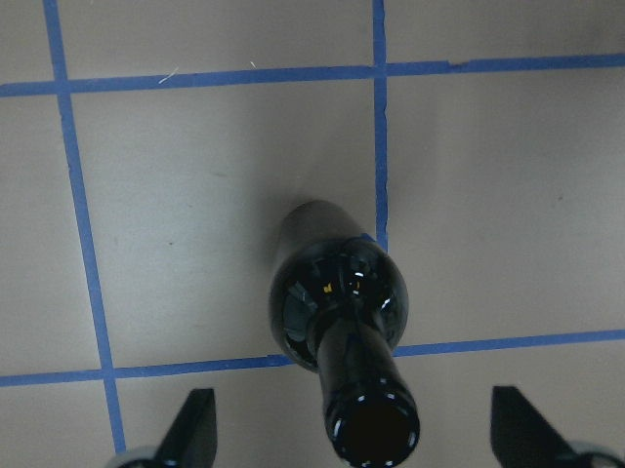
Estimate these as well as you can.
- Give me the depth of the point at (172, 353). Report lengths in inches.
- 15.4 inches
- Tell me the distance from the viewpoint to the point at (347, 57). Report lengths in inches.
- 13.6 inches
- How far off is the point at (337, 379) from whoever took this picture? Report lengths in inches.
- 5.8 inches
- Depth of the point at (5, 303) from the viewer? Report lengths in inches.
- 14.7 inches
- How far does the camera sit from the point at (434, 61)? Report lengths in inches.
- 13.8 inches
- how far away is the point at (424, 27) from the camera in this shot
Report lengths in inches.
- 13.5 inches
